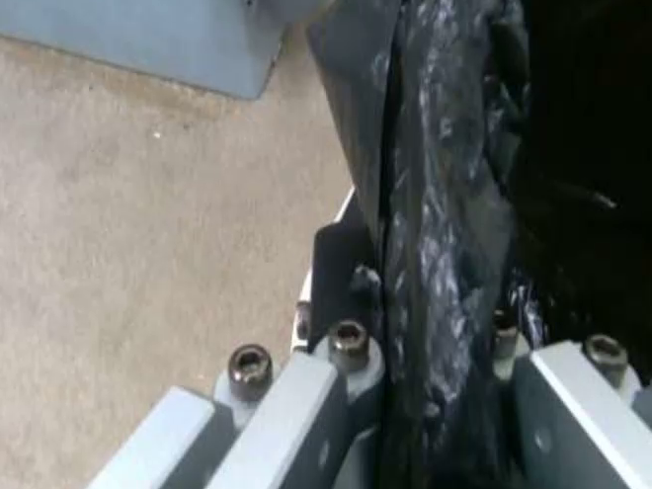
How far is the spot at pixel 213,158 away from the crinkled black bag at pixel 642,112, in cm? 39.4
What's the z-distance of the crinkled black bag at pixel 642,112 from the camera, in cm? 19.7
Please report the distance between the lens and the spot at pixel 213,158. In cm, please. 50.3
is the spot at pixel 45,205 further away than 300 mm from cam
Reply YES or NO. YES.
